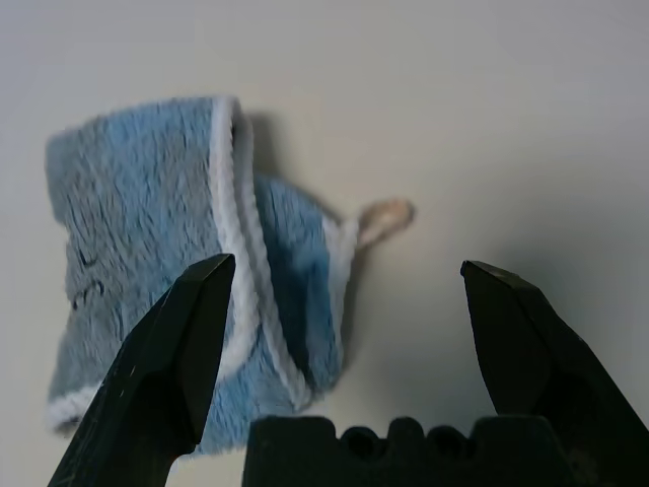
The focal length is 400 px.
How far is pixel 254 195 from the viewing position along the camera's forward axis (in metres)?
0.168

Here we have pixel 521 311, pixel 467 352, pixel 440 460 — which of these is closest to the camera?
pixel 440 460

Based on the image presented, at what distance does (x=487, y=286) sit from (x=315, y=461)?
2.74 inches

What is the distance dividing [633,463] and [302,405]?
11.5 centimetres

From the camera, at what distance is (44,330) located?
190 millimetres

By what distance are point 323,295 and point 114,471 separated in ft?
0.361

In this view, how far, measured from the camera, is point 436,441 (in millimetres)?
63

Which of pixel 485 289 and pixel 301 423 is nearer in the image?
pixel 301 423

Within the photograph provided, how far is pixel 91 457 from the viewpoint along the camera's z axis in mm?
60

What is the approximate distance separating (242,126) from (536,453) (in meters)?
0.159

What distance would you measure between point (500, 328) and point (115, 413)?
0.085 meters

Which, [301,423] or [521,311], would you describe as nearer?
[301,423]

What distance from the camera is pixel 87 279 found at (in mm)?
179

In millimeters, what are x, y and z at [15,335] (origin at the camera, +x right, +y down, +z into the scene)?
(-148, 45, 193)

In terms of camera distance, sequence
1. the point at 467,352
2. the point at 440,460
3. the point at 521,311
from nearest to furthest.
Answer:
1. the point at 440,460
2. the point at 521,311
3. the point at 467,352

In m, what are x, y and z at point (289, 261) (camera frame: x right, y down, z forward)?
(-0.013, 0.008, 0.170)

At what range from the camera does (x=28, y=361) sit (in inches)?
7.35

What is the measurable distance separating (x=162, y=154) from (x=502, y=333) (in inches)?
6.08

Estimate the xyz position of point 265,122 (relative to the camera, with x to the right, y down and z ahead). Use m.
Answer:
(-0.027, -0.060, 0.199)

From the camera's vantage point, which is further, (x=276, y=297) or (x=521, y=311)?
(x=276, y=297)

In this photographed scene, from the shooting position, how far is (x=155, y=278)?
0.574 feet

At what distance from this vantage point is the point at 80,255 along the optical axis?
0.182 m

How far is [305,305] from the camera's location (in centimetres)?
16.7
